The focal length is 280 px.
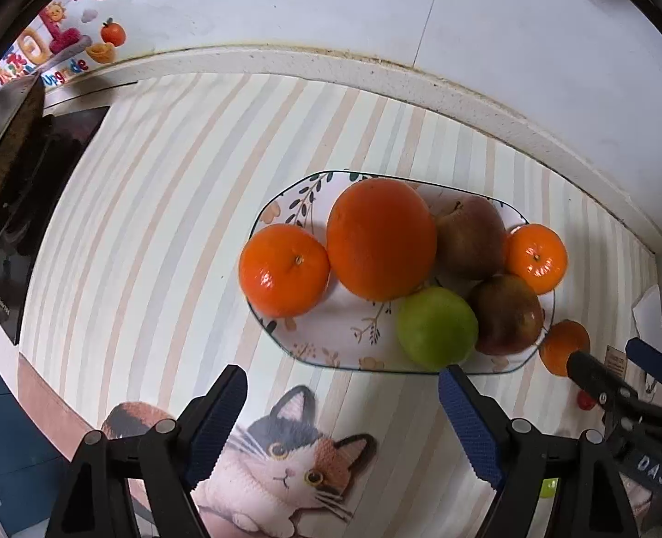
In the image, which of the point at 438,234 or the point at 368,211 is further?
the point at 438,234

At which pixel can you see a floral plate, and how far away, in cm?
(334, 341), 20.9 cm

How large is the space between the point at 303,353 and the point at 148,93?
17.03 inches

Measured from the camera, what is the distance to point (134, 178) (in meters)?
0.26

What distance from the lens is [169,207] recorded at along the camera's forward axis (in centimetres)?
25.2

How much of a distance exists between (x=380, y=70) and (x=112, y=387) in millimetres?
440

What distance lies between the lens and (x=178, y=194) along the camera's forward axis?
255mm

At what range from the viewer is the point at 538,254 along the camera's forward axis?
7.24 inches

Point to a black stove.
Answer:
(25, 198)

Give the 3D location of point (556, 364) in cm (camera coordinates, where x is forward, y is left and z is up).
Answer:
(18.7, -20.6, -8.3)

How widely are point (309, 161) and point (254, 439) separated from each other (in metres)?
0.26

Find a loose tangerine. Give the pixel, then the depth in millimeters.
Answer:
(561,341), 186 millimeters

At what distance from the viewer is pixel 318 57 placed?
0.853ft

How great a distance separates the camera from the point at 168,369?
21.3cm

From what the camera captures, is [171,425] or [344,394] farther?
[344,394]

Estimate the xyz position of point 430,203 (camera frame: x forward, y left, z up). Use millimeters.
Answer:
(234, -87, 59)

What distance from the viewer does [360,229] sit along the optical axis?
0.17 metres

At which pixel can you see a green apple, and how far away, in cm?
[436,330], 16.8 cm

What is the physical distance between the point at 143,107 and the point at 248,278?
34.9 cm

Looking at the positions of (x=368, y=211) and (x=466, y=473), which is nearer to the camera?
(x=368, y=211)

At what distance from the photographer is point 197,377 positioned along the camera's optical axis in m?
0.21

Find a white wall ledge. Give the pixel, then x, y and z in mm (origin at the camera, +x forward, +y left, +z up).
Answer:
(385, 74), at (260, -59, 221)
